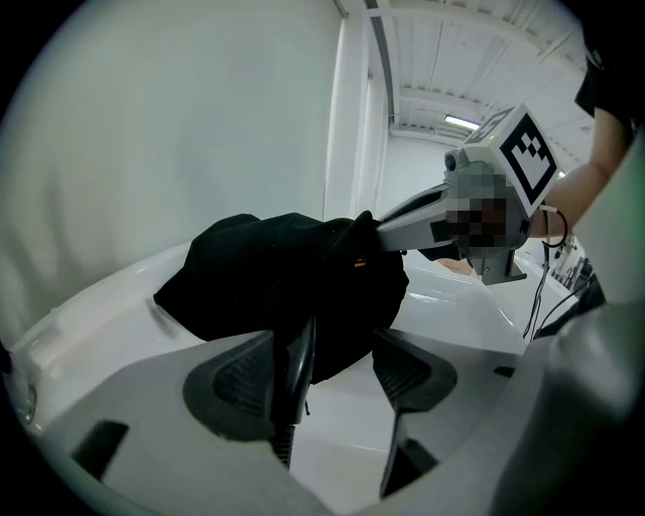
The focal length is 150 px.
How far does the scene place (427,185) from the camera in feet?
10.554

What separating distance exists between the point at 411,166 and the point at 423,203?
169.64 inches

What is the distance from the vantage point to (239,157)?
38.2 centimetres

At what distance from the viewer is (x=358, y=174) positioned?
104.4 centimetres

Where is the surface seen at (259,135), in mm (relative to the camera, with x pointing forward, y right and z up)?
(416, -212, 414)

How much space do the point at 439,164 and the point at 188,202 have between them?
4.698 meters

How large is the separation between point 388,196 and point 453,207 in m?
4.176

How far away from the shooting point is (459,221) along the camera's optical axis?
10.3 cm

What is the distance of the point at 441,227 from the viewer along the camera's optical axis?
11.1 cm

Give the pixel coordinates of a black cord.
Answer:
(306, 406)

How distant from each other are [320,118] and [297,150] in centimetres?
35.3

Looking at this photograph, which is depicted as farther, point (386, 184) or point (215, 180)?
point (386, 184)

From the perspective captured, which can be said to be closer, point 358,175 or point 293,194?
point 293,194

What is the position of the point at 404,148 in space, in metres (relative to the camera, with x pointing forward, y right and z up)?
(3.054, 2.059, 2.709)

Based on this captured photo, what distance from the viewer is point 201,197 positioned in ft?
1.025

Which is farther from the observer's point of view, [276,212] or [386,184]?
[386,184]

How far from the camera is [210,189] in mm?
331

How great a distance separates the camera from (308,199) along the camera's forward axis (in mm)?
874
